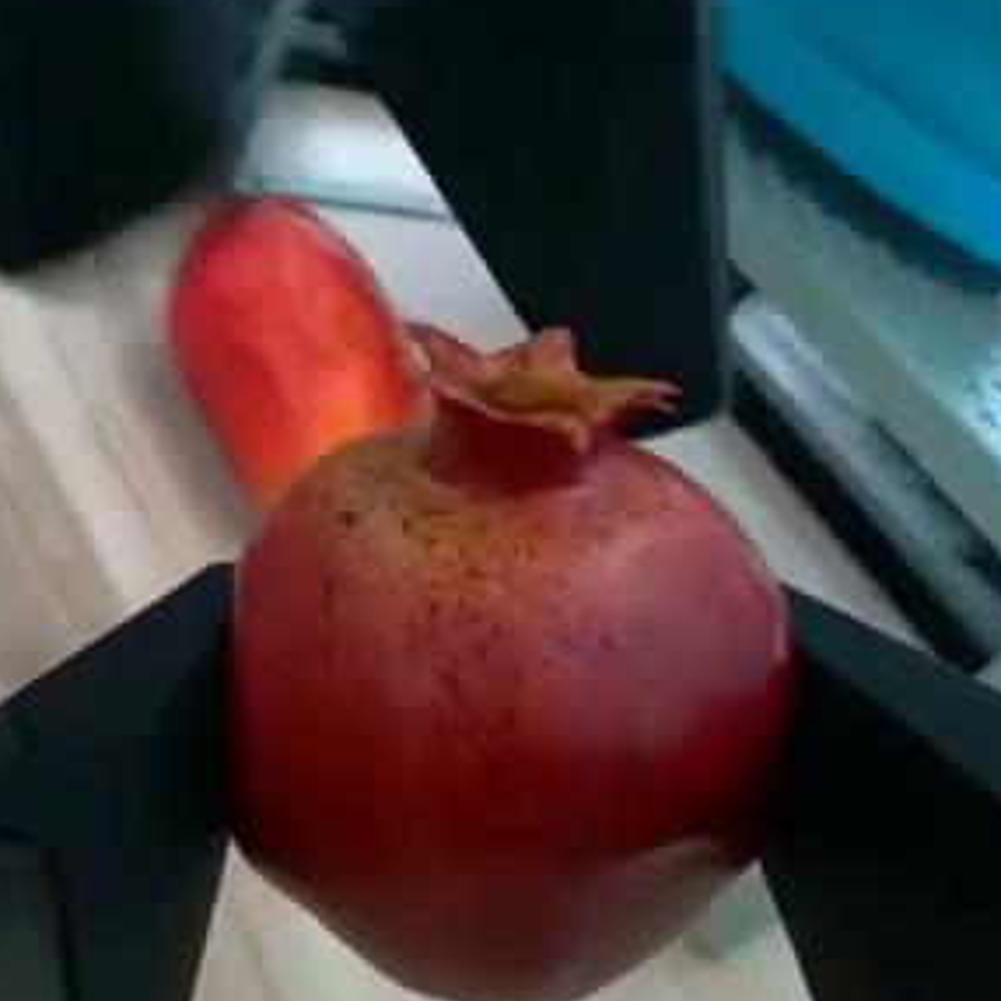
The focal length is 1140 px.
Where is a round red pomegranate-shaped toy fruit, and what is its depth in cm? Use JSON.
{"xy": [505, 701], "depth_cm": 7.5}
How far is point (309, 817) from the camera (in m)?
0.080
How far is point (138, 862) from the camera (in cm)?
7.2
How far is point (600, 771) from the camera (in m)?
0.076
